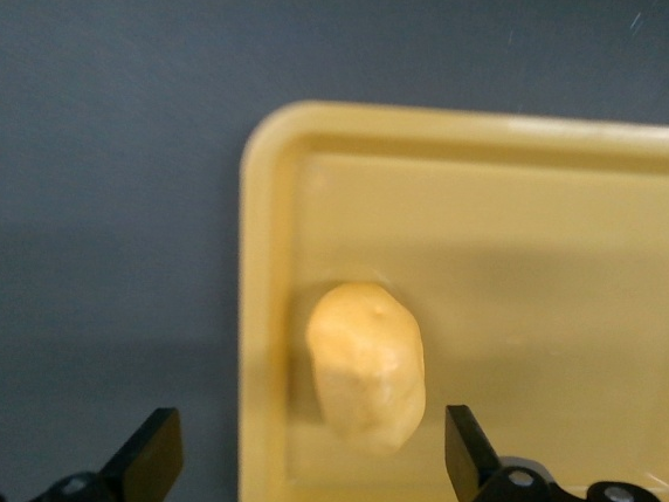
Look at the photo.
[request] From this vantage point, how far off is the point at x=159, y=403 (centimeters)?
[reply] 28.8 centimeters
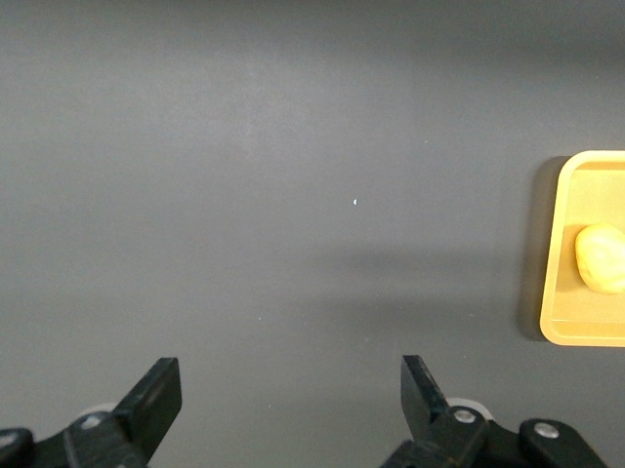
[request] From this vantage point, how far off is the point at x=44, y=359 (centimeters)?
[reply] 58.5 centimeters
